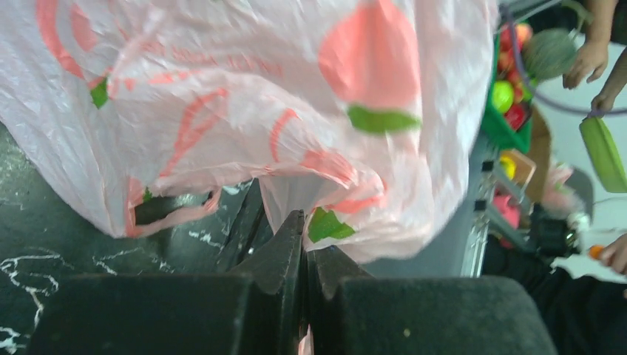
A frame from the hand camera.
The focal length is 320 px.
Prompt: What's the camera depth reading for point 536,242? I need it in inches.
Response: Somewhere near 34.3 inches.

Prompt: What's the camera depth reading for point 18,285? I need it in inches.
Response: Somewhere near 10.6 inches.

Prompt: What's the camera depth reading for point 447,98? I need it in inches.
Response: Somewhere near 6.0 inches.

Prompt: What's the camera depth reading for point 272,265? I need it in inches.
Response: Somewhere near 3.3 inches.

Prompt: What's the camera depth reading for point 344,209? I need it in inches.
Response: Somewhere near 4.7 inches.

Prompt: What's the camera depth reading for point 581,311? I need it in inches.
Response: Somewhere near 30.1 inches.

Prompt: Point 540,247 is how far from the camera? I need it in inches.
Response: Looks like 34.1 inches.

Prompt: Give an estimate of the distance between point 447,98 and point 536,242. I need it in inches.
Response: That's roughly 36.8 inches.

